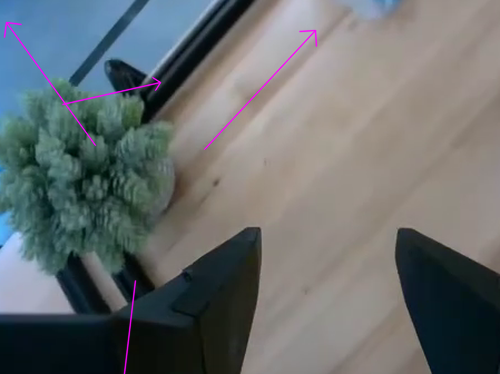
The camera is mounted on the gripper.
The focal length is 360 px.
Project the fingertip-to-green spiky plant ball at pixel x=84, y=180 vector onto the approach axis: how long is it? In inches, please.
~5.5 inches.
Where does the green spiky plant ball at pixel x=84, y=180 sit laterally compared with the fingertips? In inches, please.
Left: 6.5 inches.
